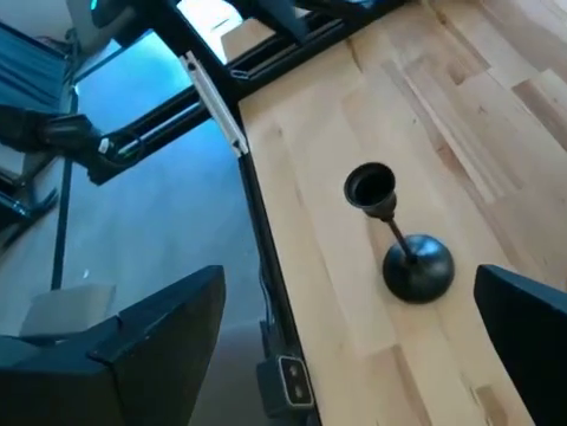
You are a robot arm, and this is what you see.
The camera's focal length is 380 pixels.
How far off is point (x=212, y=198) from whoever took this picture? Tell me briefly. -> The z-distance from the camera to point (x=212, y=198) is 1.760 metres.
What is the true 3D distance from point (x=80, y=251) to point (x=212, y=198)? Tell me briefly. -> The 3D distance between point (x=80, y=251) and point (x=212, y=198) comes to 0.825 metres.
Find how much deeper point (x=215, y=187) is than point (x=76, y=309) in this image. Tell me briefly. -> The additional distance from the camera to point (x=215, y=187), beyond point (x=76, y=309), is 1.048 metres.
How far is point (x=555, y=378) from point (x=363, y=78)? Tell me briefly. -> The direct distance between point (x=555, y=378) and point (x=363, y=78) works out to 0.486 metres.
